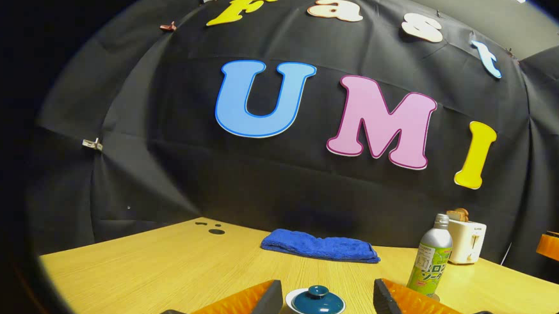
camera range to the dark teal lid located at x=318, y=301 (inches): 7.6
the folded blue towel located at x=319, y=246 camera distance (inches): 22.7
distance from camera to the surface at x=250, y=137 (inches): 28.8
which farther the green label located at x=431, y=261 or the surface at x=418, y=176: surface at x=418, y=176
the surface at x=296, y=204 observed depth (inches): 28.5
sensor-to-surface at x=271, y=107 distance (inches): 28.7
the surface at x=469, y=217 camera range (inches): 21.9
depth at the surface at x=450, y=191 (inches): 23.7
